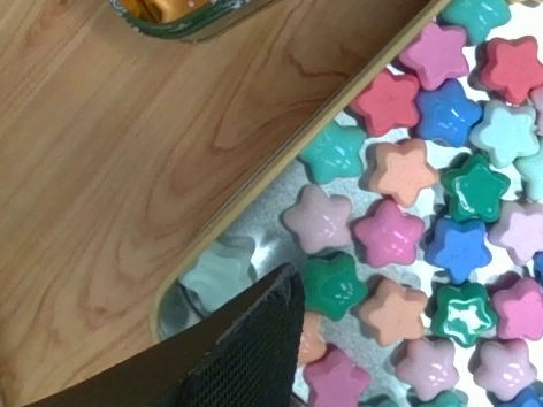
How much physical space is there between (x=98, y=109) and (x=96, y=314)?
0.237 feet

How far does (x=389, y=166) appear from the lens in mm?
249

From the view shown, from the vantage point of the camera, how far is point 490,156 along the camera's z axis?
25.1 cm

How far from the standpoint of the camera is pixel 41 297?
0.939 ft

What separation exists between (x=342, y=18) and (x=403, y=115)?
0.043 meters

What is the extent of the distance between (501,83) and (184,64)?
0.357 ft

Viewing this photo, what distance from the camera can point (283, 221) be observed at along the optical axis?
10.34 inches

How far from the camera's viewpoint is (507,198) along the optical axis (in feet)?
0.849

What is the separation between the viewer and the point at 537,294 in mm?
255

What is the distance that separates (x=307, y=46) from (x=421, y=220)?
73 mm

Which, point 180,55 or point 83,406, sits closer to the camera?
point 83,406

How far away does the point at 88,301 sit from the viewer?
0.286 m

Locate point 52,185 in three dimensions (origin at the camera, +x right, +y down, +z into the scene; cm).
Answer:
(-7.2, -0.6, 28.0)

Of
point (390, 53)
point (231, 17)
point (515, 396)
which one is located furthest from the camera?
point (515, 396)

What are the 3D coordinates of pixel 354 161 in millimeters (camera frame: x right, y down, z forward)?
(29, -14, 256)

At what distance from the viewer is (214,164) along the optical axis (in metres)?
0.275

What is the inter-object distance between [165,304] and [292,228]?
1.96 inches

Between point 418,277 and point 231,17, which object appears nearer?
point 231,17

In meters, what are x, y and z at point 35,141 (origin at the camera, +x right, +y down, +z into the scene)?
(-0.077, -0.021, 0.277)

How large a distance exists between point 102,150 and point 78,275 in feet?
0.148

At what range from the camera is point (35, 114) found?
0.905 feet

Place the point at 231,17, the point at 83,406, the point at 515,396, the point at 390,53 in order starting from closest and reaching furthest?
1. the point at 83,406
2. the point at 390,53
3. the point at 231,17
4. the point at 515,396
